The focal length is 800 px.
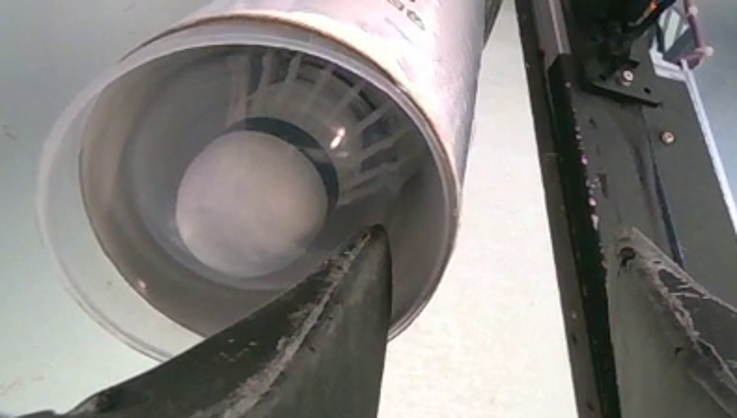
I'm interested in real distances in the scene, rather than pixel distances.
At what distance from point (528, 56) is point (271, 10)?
45.7 cm

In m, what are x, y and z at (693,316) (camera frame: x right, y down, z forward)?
(0.040, 0.014, 0.096)

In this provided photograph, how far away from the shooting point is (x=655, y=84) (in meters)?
0.58

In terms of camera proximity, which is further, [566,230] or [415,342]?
[566,230]

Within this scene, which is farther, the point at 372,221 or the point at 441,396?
the point at 441,396

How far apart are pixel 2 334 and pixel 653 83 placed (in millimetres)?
451

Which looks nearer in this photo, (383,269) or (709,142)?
(383,269)

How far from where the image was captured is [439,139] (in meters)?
0.13

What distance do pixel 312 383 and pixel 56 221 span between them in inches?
3.04

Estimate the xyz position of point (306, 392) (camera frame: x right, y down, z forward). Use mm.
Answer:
(-6, 19, 89)

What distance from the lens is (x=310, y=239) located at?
0.478 feet

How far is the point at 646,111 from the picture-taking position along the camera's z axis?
0.56 m

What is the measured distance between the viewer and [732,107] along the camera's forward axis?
61.4 cm

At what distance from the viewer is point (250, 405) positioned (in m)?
0.08

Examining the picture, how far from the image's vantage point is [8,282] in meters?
0.35

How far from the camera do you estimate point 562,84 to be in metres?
0.55

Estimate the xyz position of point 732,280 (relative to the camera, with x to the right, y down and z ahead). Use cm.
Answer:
(23.8, 4.8, 49.8)

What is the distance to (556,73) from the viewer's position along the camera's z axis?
1.836 ft

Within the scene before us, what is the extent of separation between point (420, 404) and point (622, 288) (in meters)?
0.28

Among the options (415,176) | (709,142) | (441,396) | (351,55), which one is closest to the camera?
(351,55)

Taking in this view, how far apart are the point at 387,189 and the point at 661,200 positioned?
0.41 m

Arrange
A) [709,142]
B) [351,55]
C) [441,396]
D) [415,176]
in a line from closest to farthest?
1. [351,55]
2. [415,176]
3. [441,396]
4. [709,142]

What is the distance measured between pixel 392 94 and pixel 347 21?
17 millimetres
